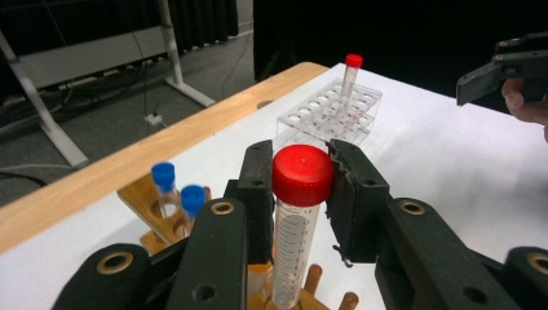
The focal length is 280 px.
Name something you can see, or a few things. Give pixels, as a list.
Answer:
- red-capped tube [297, 220]
- clear plastic rack [330, 113]

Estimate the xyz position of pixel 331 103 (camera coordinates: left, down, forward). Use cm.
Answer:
(-8.0, -7.2, 39.0)

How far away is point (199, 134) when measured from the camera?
0.477 meters

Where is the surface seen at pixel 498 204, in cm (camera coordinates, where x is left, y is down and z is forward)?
(-28.0, 6.1, 34.7)

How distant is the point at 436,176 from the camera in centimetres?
38.4

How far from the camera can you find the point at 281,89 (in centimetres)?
61.1

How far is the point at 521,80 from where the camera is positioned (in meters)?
0.245

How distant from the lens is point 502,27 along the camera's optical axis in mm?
786

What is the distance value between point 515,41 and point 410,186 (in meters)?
0.189

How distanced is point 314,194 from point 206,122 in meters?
0.451

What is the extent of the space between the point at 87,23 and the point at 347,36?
1.539 metres

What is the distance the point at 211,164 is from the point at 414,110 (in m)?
0.384

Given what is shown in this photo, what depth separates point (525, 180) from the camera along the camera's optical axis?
382 mm

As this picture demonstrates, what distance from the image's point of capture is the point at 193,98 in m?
1.761

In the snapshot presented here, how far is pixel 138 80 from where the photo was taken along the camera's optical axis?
6.445ft

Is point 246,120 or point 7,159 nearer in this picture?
point 246,120

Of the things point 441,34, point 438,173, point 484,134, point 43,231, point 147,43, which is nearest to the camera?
point 43,231

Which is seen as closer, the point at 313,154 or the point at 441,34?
the point at 313,154
